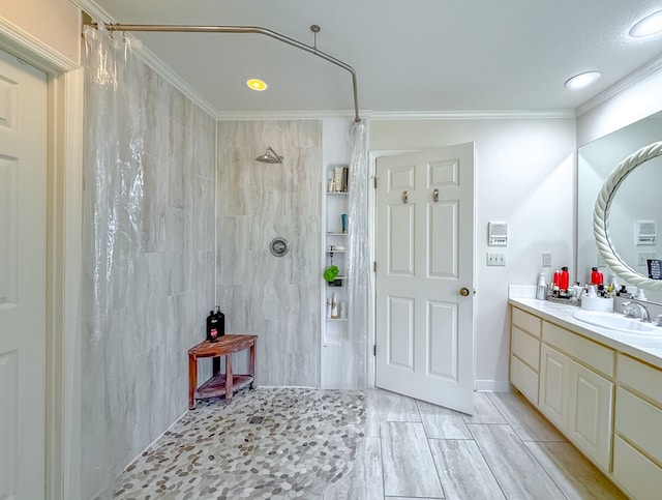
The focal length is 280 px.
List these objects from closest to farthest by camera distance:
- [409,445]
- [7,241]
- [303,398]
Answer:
[7,241] < [409,445] < [303,398]

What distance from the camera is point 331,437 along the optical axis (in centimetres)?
182

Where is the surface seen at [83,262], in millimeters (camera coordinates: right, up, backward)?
(-1131, -57, -1277)

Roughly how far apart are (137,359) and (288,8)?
2.03m

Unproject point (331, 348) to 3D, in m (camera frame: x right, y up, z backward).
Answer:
(0.00, -0.85, -2.43)

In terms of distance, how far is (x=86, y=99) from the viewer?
50.4 inches

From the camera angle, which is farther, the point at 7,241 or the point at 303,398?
the point at 303,398

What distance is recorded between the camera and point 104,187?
1.34 metres

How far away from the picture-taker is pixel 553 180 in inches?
93.2

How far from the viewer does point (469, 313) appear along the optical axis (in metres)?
2.06

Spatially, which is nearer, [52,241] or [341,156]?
[52,241]

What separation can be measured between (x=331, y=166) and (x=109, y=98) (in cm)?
156

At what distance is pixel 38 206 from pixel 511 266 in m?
3.05

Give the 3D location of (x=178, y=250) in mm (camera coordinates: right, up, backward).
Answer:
(-1076, 0, -1973)

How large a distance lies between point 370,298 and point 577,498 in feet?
5.18

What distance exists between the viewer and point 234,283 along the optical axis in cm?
247

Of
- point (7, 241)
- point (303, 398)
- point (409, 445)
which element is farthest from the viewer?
point (303, 398)

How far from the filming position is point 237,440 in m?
1.78

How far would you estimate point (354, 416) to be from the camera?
2041mm

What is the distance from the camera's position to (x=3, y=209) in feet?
3.60

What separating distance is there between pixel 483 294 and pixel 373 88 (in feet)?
6.18

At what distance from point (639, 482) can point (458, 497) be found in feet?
2.56

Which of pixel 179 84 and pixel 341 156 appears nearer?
pixel 179 84
